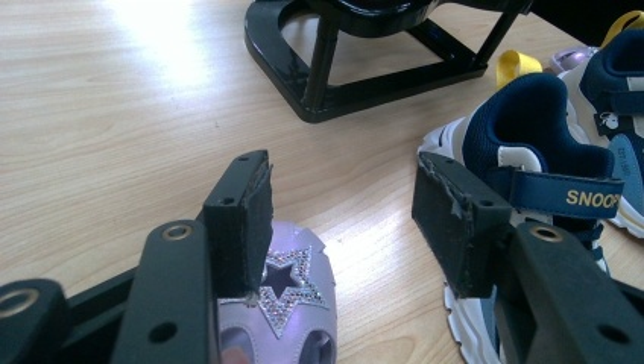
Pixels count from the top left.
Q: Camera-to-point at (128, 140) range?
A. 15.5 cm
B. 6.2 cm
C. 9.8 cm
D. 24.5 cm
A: D
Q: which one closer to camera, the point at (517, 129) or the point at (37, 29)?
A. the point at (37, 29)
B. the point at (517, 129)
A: B
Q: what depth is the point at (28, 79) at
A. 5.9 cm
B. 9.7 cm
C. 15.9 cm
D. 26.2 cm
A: D
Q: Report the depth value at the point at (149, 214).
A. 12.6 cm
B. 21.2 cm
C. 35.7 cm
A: B
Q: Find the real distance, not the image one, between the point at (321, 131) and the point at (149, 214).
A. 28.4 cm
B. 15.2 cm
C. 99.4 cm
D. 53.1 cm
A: B
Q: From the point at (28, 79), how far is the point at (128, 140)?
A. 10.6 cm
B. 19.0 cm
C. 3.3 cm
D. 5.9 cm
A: A
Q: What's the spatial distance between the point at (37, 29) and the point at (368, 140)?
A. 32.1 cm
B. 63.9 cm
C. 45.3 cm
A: A
